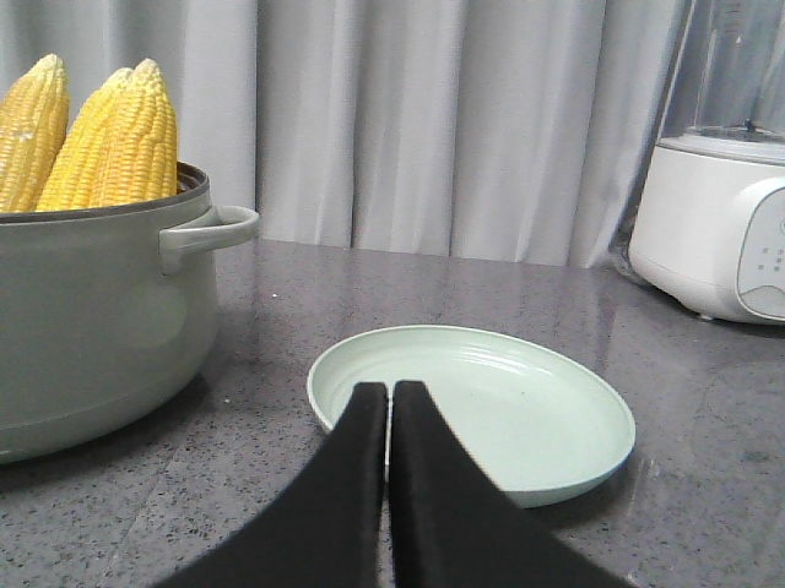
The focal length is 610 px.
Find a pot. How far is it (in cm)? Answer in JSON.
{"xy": [111, 306], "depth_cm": 30.0}
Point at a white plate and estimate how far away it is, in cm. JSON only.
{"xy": [543, 425], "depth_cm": 38.4}
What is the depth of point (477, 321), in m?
0.575
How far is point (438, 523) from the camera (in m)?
0.070
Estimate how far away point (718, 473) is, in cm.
36.9
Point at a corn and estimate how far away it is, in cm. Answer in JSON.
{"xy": [33, 109], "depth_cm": 42.0}
